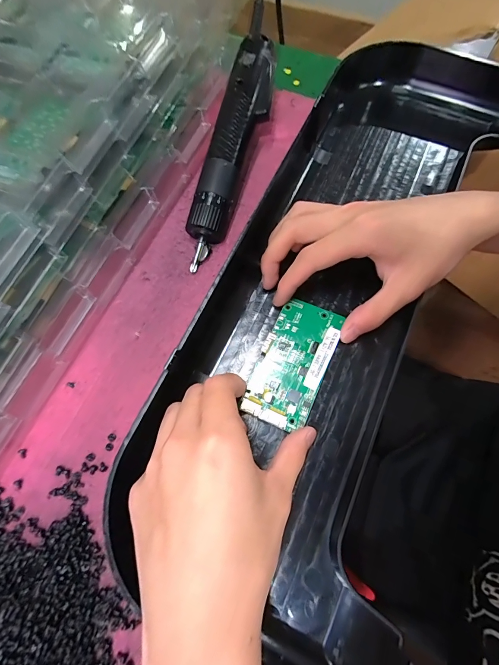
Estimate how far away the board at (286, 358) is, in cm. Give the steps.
Edge pixels: (315, 305), (267, 423)
Real size across the line of sight: about 9.2 cm
Size in pixels = sqrt((315 - 267)^2 + (423 - 305)^2) = 127 px
Focal length: about 350 px
Depth = focal length * real size / size in pixels = 350 * 9.2 / 127 = 25.4 cm
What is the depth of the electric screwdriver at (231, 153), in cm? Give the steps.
Edge pixels: (265, 37), (194, 273)
Real size across the line of sight: about 21.8 cm
Size in pixels = sqrt((265 - 194)^2 + (273 - 37)^2) = 246 px
Depth = focal length * real size / size in pixels = 350 * 21.8 / 246 = 31.0 cm
